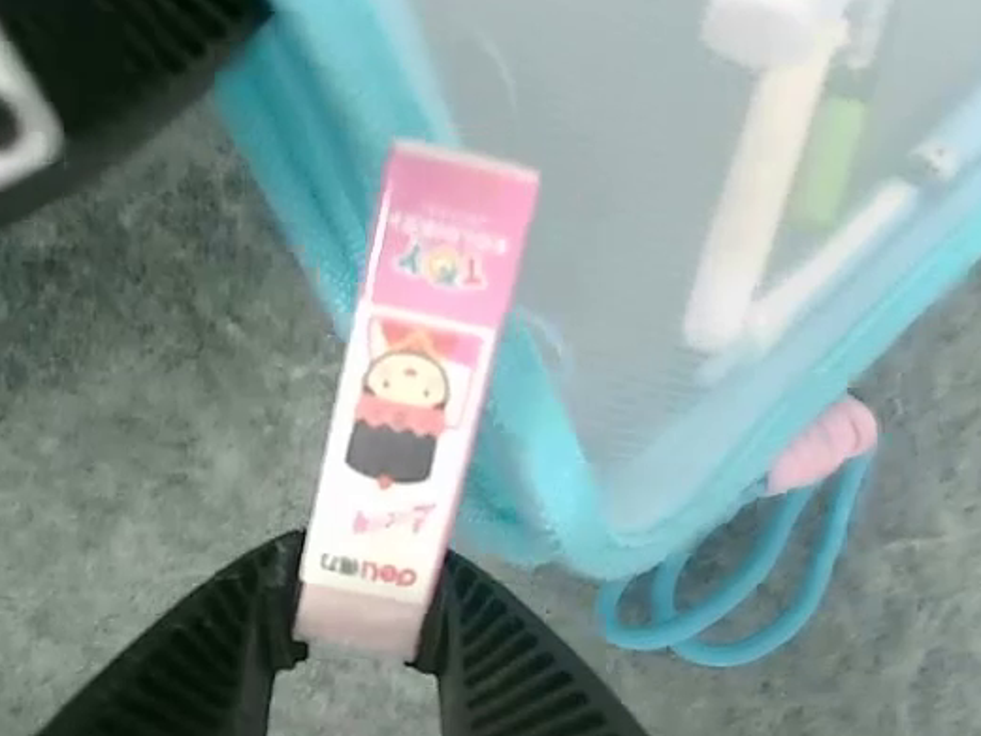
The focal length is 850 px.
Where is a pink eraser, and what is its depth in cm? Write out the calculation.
Pixel: (452, 224)
Edges: (357, 647), (467, 154)
Size in pixels = √((467 − 357)² + (647 − 154)²) = 505 px
True size ≈ 6.9 cm
Distance = focal length × true size ÷ size in pixels = 850 × 6.9 ÷ 505 = 11.6 cm
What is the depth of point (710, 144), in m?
0.209
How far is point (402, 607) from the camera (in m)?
0.121
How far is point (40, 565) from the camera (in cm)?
21.5
